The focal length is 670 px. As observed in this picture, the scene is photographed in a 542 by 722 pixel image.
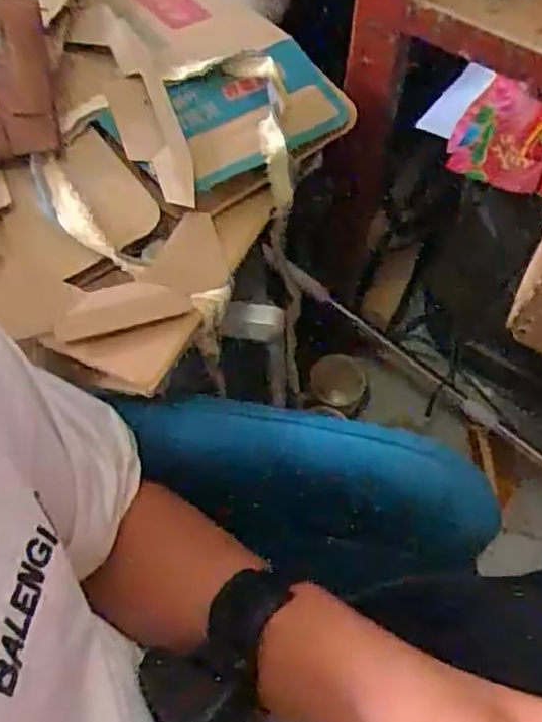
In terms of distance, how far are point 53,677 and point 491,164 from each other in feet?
1.929

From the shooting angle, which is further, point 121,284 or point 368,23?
point 368,23

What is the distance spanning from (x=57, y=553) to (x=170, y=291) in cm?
19.3

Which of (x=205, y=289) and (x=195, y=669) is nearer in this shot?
(x=195, y=669)

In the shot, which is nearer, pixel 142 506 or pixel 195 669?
pixel 195 669

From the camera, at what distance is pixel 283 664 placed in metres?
0.327

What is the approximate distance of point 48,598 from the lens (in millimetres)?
289

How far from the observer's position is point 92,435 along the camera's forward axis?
40.4cm

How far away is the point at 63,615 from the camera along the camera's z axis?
29.5 cm

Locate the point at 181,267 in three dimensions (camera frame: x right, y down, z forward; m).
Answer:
(-0.059, -0.063, 0.449)

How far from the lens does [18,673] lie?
25.8 centimetres

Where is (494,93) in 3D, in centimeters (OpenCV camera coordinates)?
(23.5, -28.2, 69.3)

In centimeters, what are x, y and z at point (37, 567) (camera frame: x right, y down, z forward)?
(-9.7, 8.6, 28.7)

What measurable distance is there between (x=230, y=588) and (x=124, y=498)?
89mm

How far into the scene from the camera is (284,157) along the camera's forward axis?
0.495 metres

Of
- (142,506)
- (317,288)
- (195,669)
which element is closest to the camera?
(195,669)

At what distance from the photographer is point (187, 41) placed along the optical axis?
1.712ft

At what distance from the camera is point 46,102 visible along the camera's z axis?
17.80 inches

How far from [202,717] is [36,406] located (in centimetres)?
17.0

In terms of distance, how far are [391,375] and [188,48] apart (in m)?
0.569

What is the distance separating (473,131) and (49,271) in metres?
0.460

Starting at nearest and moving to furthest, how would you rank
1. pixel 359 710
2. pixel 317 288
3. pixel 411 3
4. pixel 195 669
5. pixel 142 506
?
pixel 359 710 < pixel 195 669 < pixel 142 506 < pixel 411 3 < pixel 317 288

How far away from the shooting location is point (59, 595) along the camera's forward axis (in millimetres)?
295
